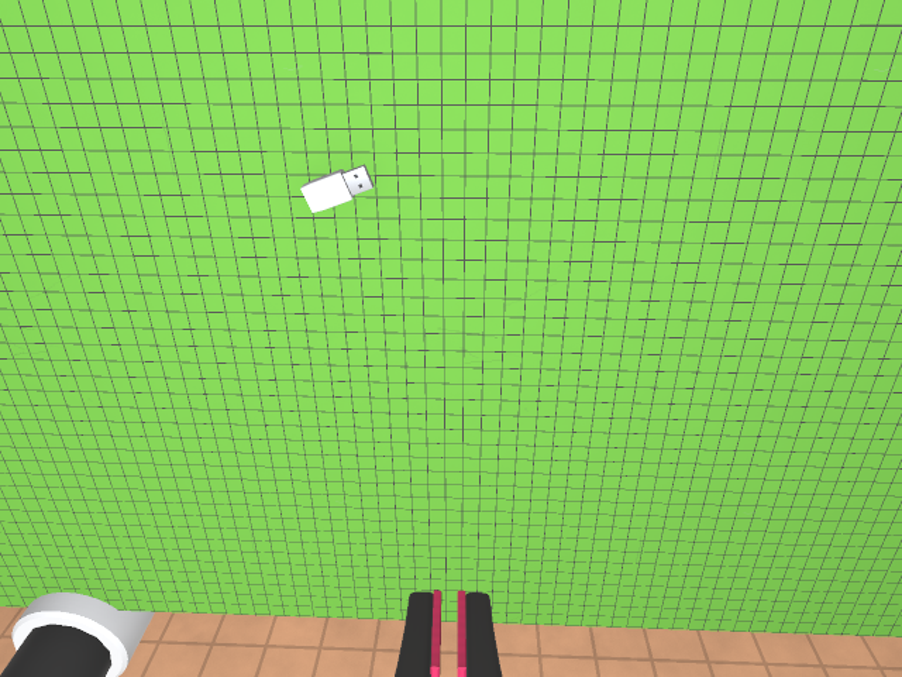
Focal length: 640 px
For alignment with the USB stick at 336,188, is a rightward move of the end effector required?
No

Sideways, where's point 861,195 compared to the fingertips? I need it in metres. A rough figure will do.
0.21 m right

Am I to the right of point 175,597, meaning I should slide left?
Yes

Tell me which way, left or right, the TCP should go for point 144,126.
Left

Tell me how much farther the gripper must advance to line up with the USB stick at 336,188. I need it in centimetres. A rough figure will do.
23 cm

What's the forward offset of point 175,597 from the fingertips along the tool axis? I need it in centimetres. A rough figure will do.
24 cm

